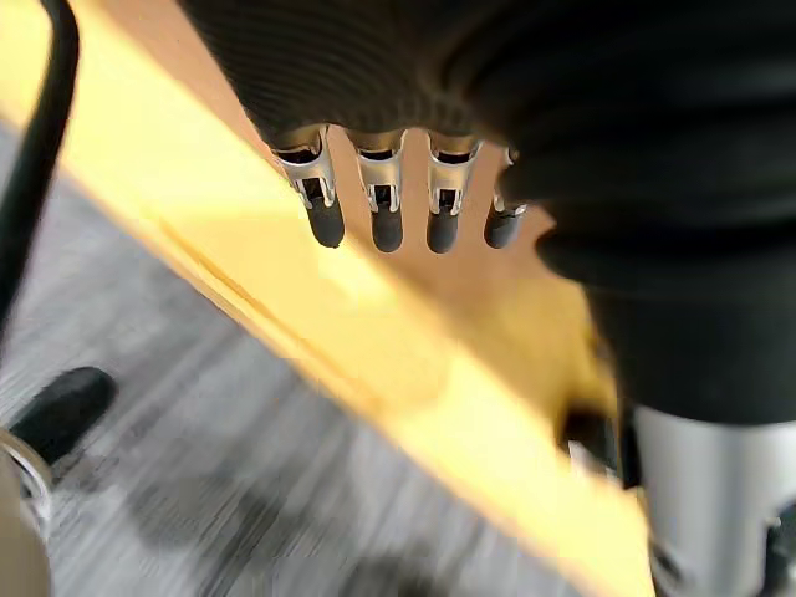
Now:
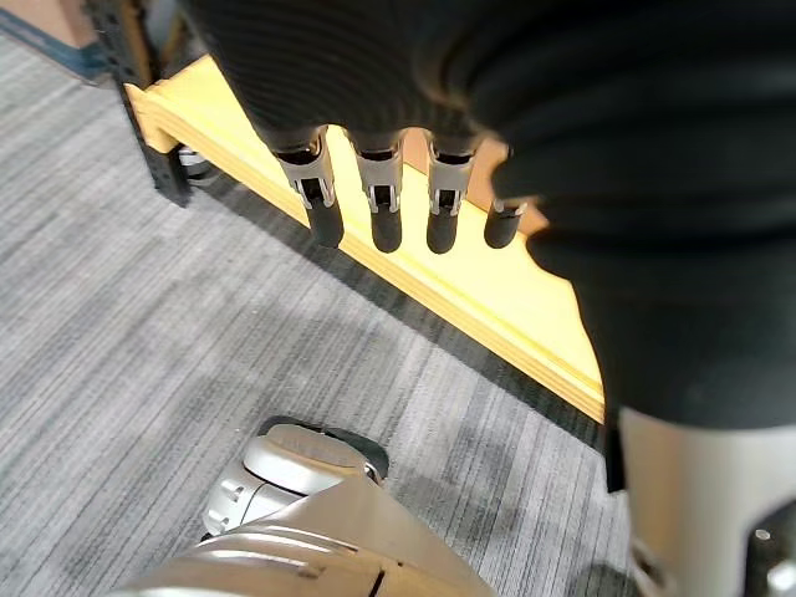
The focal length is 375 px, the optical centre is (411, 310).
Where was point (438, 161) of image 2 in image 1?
on the gripper
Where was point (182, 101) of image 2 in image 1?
out of view
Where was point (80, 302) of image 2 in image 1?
out of view
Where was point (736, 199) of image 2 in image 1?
on the gripper
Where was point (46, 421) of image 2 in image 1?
out of view
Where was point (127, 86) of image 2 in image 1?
out of view
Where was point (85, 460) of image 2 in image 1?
out of view
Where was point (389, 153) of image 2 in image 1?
on the gripper
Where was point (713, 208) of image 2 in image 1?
on the gripper
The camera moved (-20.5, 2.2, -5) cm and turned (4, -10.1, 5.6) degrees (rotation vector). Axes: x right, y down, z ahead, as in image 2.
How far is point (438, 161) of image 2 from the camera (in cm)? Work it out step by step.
In image 1: it moves with the camera, so can't triangulate
Depth by eye ≈ 12.4 cm
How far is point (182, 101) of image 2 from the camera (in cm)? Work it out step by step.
In image 1: out of view, so can't triangulate
Depth by eye ≈ 40.4 cm
